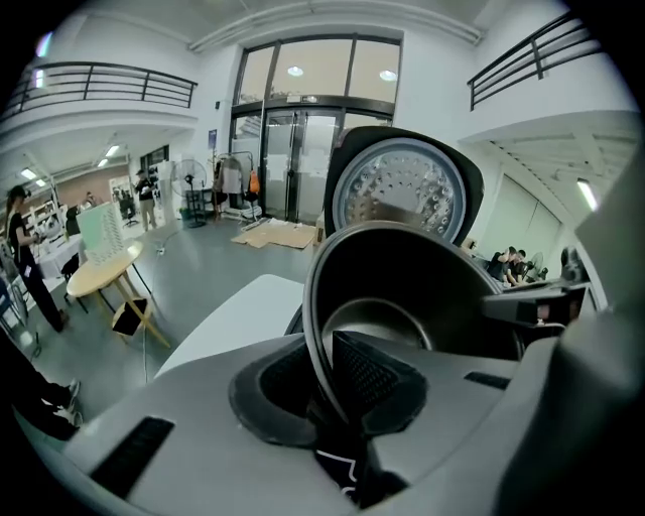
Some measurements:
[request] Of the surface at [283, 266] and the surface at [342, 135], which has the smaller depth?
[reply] The surface at [342, 135]
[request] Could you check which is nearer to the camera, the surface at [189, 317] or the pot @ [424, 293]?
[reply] The pot @ [424, 293]
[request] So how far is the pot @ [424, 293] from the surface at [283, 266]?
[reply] Approximately 1.90 m
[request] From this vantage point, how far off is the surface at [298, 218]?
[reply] Approximately 3.32 m
